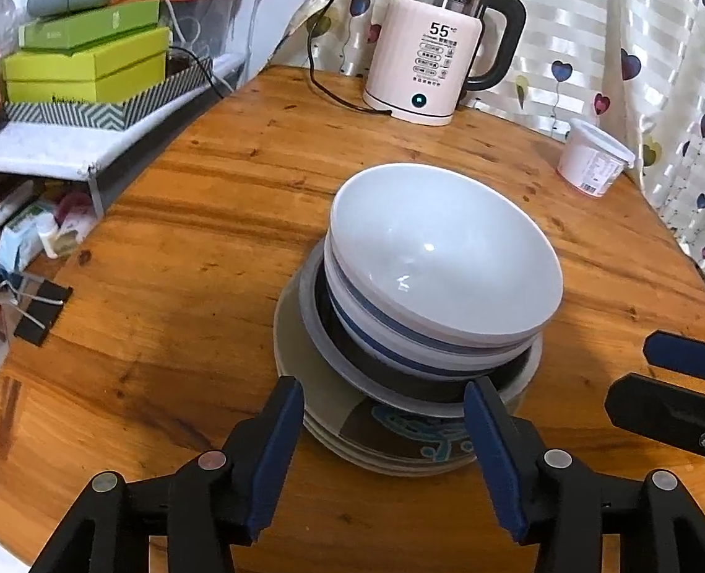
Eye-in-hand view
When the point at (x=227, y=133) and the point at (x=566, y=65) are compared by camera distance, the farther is the point at (x=566, y=65).
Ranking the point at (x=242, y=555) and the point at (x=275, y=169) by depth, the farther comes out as the point at (x=275, y=169).
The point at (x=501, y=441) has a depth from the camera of 3.3 inches.
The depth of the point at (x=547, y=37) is 21.5 inches.
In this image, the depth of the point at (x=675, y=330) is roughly 12.2 inches.
